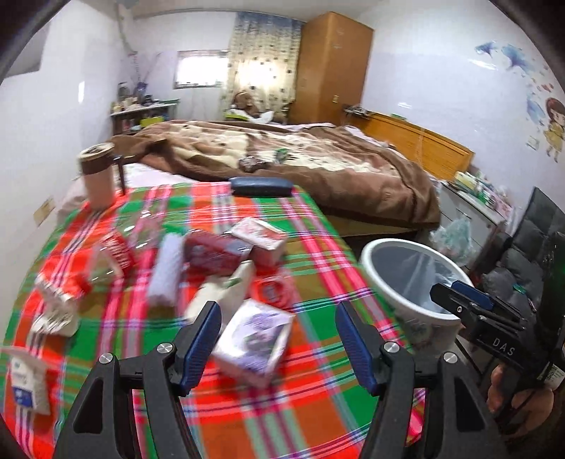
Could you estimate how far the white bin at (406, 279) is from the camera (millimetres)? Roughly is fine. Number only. 422
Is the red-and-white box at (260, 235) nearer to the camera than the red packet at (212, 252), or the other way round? red packet
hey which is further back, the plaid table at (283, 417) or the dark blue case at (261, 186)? dark blue case
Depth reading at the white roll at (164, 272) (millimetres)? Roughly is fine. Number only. 224
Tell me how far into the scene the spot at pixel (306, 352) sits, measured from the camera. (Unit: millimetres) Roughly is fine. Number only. 204
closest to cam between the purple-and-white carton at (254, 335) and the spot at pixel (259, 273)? purple-and-white carton at (254, 335)
